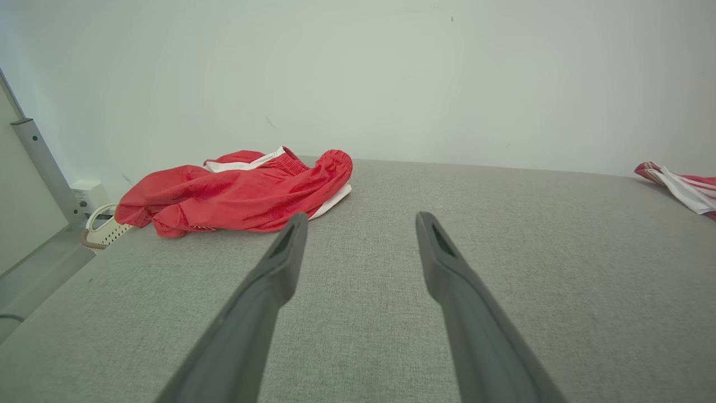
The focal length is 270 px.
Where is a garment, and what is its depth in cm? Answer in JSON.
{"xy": [244, 192], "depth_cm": 29.0}
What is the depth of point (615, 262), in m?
0.252
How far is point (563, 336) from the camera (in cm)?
19.5
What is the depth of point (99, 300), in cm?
23.3
